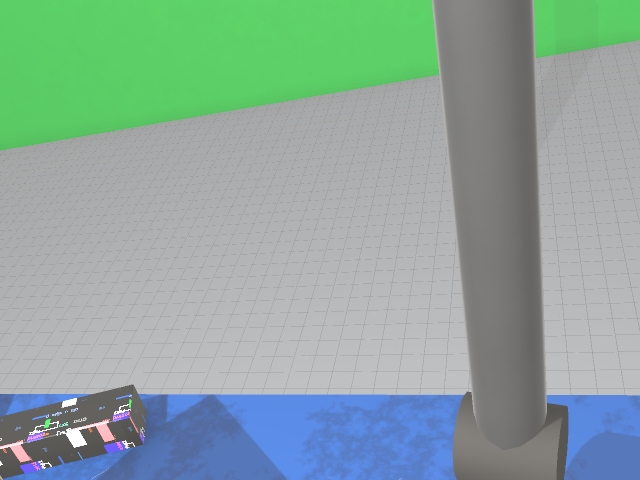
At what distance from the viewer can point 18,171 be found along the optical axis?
3.197 meters

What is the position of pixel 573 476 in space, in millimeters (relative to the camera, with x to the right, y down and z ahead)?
(203, 189, 604)

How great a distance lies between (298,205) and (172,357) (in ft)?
2.380

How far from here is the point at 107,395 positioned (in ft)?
2.408

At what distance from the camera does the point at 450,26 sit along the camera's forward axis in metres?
0.340

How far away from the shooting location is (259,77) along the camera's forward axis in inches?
123.92

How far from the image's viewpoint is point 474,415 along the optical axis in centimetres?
48.5

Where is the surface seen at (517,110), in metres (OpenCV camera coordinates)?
(0.093, -0.061, 0.354)

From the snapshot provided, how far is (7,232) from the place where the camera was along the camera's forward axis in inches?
109.67

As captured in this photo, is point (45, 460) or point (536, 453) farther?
point (45, 460)

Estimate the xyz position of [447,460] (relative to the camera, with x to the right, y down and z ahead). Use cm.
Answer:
(10.8, 18.7, 64.1)

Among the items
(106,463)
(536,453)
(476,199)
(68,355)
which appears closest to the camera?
(476,199)

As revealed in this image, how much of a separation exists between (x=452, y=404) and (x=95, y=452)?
13.47 inches

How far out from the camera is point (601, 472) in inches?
23.69

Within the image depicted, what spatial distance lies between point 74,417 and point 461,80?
53.3 centimetres

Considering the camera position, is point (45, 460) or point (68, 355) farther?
point (68, 355)

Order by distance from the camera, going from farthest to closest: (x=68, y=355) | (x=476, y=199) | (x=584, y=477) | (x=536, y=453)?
(x=68, y=355), (x=584, y=477), (x=536, y=453), (x=476, y=199)

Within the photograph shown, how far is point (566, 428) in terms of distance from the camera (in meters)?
0.497

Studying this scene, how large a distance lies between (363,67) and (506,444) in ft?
9.059

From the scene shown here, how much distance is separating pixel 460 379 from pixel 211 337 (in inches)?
27.44

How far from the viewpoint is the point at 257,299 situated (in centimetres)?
215.7
